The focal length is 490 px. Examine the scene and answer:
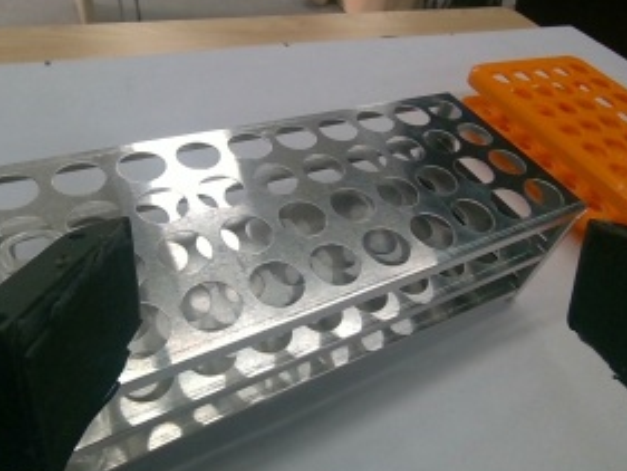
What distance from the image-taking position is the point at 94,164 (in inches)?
7.28

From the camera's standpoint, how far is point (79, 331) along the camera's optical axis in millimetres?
71

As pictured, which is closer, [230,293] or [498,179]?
[230,293]

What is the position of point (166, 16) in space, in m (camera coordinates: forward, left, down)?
(1.842, 0.568, -0.843)

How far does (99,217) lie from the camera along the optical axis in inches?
6.59

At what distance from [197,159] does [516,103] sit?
23.6 cm

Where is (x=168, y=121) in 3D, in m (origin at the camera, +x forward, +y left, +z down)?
(0.333, 0.101, -0.079)

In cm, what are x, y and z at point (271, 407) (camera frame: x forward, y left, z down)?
(20.8, 1.8, 7.4)

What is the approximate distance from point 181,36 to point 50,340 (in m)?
0.451

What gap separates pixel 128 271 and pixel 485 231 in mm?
156

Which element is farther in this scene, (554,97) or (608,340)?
(554,97)

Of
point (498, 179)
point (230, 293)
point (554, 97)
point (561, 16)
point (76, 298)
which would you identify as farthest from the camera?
point (561, 16)

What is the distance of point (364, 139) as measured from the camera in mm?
228

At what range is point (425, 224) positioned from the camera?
0.198m

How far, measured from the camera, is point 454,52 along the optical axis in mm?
492

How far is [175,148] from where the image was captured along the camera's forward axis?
0.200m

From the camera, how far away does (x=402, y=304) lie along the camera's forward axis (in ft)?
0.683

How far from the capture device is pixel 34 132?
300mm

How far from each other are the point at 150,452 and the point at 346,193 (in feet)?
0.408

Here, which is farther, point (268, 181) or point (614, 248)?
point (268, 181)

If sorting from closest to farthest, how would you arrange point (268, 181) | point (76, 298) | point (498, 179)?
point (76, 298) < point (268, 181) < point (498, 179)

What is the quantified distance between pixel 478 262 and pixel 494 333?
0.053 meters

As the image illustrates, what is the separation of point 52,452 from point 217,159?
16.0 cm
